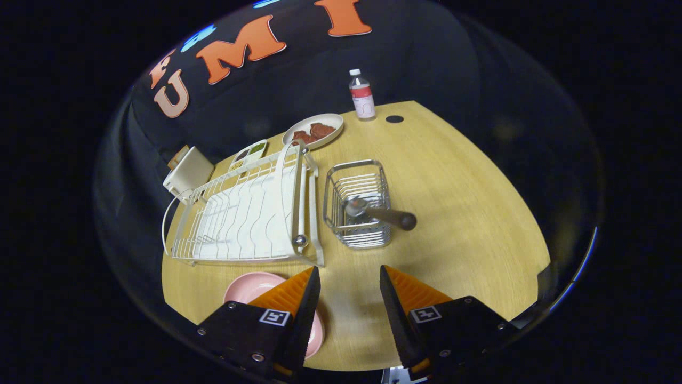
1. Where in the image do you see a small bottle, and how far from the camera (in centimeters)?
column 361, row 95, 40 cm
2. In this picture, how far from the camera is pixel column 400, row 127? No need to be exact.
roughly 41 cm
3. Please report how much more distance separates the camera from pixel column 472, row 153 than from pixel column 348, row 270. No need to be exact.
roughly 7 cm
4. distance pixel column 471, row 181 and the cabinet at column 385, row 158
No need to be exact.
I don't see the cabinet anywhere in the frame.
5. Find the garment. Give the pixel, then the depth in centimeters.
I don't see the garment anywhere in the frame.
6. Find a pink plate and give the pixel.
column 250, row 285
7. How far away from the viewer does the wooden table at column 458, row 213 sit? No need to be exact.
roughly 22 cm
8. Pixel column 279, row 144 to the small divided tray at column 249, row 153, how far? No need to be exact.
roughly 12 cm
